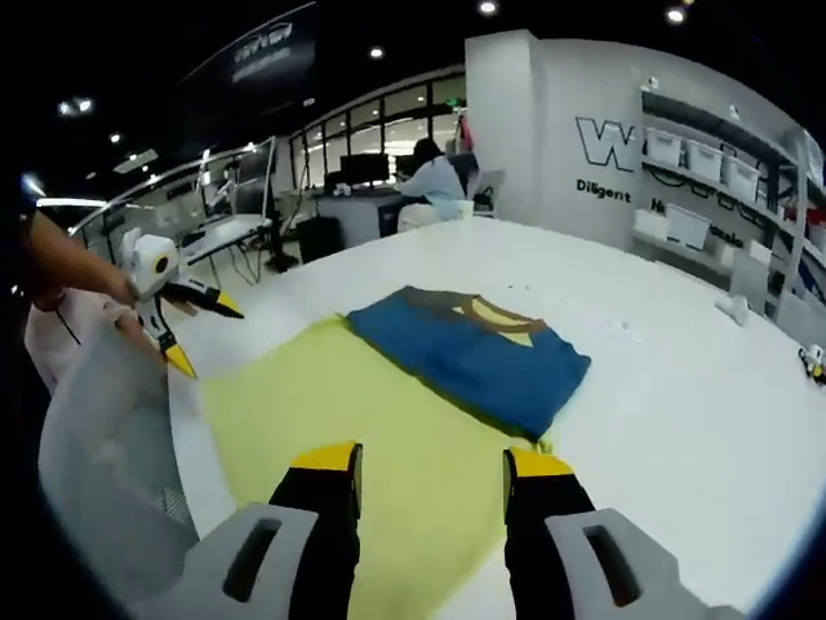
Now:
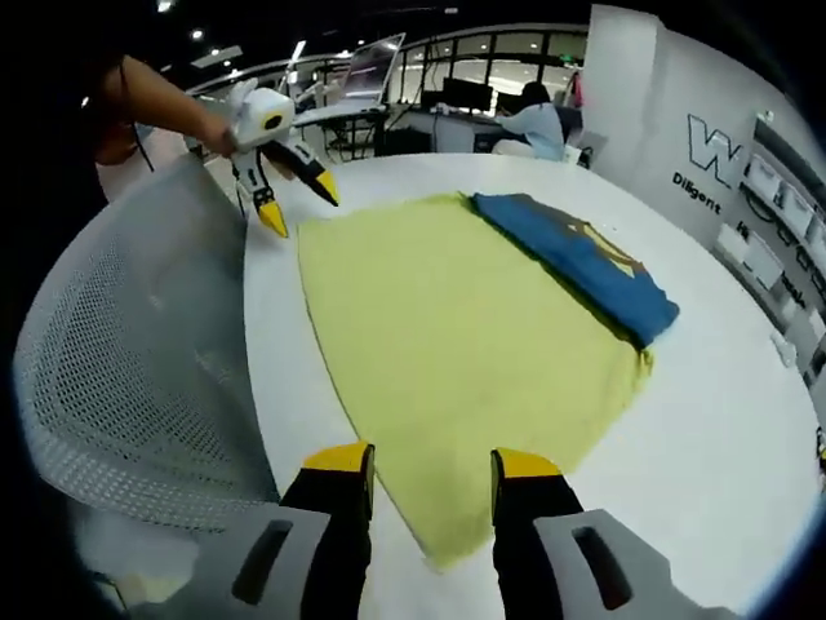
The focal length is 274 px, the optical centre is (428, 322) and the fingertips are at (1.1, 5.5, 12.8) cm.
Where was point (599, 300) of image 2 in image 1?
[481, 403]
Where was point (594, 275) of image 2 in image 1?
[479, 369]
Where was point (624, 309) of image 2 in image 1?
[512, 400]
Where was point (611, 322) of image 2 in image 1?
[498, 422]
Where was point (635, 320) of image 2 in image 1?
[526, 410]
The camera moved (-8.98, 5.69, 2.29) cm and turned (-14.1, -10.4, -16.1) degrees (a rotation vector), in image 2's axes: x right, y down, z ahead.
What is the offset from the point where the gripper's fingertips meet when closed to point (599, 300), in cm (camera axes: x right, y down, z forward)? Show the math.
In image 1: (481, 403)
Lens distortion: too large to triangulate
Depth by eye ~ 24.0 cm
Right of the camera ~ 17.5 cm
Down from the camera ~ -2.3 cm
From the fingertips = (right, down, depth) - fingertips = (17.5, -2.3, 24.0) - (1.1, 5.5, 12.8) = (16.4, -7.8, 11.2) cm
Between the fingers? no
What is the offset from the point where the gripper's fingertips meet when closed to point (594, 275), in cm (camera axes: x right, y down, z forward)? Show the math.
In image 1: (479, 369)
Lens distortion: too large to triangulate
Depth by eye ~ 27.8 cm
Right of the camera ~ 19.6 cm
Down from the camera ~ -5.6 cm
From the fingertips = (right, down, depth) - fingertips = (19.6, -5.6, 27.8) - (1.1, 5.5, 12.8) = (18.5, -11.1, 15.0) cm
Between the fingers? no
